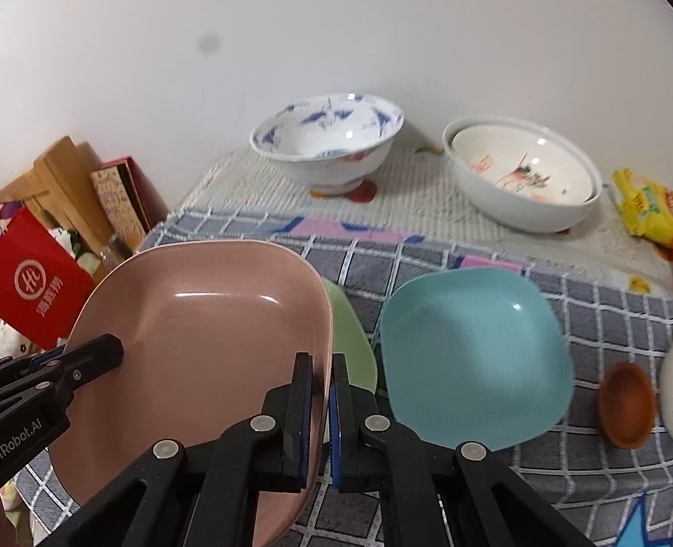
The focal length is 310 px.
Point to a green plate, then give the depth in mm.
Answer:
(354, 344), 207 mm

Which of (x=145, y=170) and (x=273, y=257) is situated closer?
(x=273, y=257)

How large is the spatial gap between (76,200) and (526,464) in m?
0.934

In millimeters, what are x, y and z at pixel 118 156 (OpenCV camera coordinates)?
(-510, -286, 566)

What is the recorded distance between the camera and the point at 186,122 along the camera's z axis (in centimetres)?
47.7

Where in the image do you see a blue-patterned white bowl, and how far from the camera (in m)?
(328, 142), 0.408 m

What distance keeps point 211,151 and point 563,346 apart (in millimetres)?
594

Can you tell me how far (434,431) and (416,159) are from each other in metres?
0.344

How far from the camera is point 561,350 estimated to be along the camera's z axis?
18.2cm

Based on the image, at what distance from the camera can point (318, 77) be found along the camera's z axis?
379mm

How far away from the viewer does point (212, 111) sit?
452 millimetres

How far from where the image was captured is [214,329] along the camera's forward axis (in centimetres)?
14.4

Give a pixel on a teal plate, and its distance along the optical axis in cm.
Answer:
[470, 354], 22.1 cm

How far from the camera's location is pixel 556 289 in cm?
23.7

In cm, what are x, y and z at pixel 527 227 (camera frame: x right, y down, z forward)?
(19.1, -4.7, 26.6)

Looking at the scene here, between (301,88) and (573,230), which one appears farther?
(301,88)

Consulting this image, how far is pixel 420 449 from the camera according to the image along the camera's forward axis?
0.065 m

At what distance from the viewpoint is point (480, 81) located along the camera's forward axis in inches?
12.61

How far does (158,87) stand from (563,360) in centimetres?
68.0
